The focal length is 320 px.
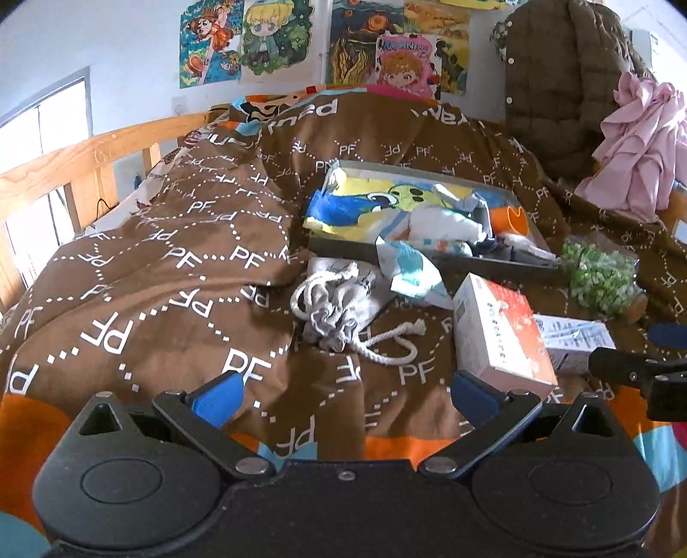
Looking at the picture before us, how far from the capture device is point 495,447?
65 mm

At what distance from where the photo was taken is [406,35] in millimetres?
843

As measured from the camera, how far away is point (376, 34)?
84.1 centimetres

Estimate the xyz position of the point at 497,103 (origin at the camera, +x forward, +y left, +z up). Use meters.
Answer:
(0.985, -0.581, 0.748)

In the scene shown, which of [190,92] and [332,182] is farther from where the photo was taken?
[190,92]

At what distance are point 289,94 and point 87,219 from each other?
849 millimetres

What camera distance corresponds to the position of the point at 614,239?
0.435 meters

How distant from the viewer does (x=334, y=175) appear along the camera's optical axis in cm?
53.0

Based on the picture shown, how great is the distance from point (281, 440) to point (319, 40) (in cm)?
118.3

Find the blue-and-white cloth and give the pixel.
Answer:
(408,268)

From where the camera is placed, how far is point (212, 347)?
20.2 cm

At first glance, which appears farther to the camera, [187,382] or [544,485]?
[187,382]

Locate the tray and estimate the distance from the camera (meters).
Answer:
(344, 251), 0.387 meters

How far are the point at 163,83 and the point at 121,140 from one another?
767mm

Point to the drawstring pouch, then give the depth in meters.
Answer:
(339, 301), 0.264 meters

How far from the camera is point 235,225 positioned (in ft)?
1.067

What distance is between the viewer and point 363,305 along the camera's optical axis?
0.286m

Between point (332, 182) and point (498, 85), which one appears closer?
point (332, 182)

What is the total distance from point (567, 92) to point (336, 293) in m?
0.889

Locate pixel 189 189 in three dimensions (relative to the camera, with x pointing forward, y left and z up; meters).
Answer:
(0.421, 0.236, 0.160)
